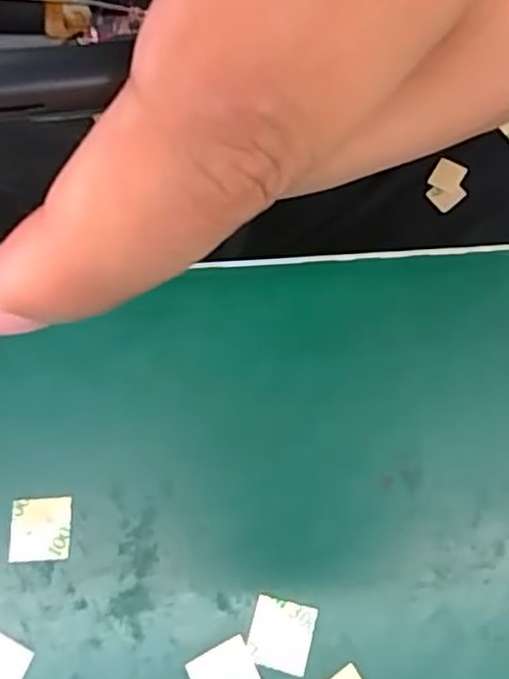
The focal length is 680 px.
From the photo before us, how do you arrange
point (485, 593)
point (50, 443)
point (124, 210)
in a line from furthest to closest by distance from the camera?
point (50, 443) > point (485, 593) > point (124, 210)

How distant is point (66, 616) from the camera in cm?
18.5

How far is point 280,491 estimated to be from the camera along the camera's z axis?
0.612 ft

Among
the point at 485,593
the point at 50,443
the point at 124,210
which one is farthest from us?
the point at 50,443

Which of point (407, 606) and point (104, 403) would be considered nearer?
point (407, 606)

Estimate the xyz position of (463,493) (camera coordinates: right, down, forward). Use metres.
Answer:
(0.056, 0.040, 0.179)

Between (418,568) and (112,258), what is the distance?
13.1 centimetres

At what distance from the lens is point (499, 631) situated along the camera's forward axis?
0.171 metres

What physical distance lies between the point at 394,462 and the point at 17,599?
0.102 metres

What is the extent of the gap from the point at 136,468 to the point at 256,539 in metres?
0.038

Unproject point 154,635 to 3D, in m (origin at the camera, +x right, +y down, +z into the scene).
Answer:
(-0.024, 0.073, 0.182)

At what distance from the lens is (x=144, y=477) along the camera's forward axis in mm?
192

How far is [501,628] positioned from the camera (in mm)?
171

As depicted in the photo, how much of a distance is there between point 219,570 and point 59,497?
0.047 meters

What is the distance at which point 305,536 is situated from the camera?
0.183 meters

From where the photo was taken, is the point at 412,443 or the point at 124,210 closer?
the point at 124,210

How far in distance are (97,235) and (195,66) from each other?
23 millimetres

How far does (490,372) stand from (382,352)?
3.0cm

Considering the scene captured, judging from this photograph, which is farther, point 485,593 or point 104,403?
point 104,403

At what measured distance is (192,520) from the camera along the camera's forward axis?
0.188 metres

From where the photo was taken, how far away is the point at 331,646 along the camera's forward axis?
0.575ft

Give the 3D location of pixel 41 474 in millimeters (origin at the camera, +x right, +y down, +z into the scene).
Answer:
(-56, 35, 195)

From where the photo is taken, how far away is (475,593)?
0.174 meters
